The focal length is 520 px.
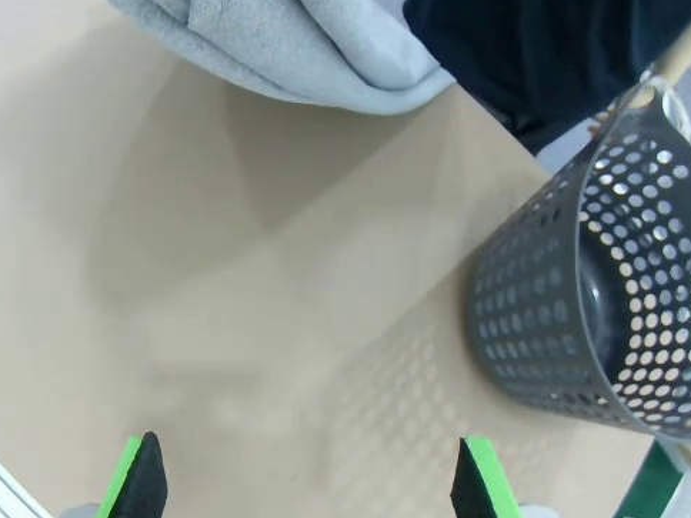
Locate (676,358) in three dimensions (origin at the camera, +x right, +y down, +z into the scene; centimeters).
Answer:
(33.5, 9.2, 44.0)

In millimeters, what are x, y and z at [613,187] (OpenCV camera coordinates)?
(262, -74, 458)

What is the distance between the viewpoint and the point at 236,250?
44.6 centimetres

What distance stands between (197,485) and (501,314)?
292mm

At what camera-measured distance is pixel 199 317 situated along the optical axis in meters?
0.422

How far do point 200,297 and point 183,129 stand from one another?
162 millimetres

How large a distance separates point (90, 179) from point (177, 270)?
119 mm

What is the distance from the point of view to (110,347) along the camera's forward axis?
1.291ft

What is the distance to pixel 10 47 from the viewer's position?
43.1 cm

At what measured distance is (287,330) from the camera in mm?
441

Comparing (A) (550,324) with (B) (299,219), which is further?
(B) (299,219)

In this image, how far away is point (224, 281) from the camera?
1.430 ft

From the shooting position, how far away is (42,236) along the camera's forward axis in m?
0.398

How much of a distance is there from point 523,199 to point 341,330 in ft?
0.848

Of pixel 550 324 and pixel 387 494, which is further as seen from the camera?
pixel 387 494

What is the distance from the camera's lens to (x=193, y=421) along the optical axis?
39.8 cm

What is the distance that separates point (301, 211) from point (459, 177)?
176mm

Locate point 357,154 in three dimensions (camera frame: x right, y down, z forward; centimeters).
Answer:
(1.3, -10.3, 50.5)

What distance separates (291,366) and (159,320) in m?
0.120

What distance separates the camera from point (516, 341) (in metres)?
0.404
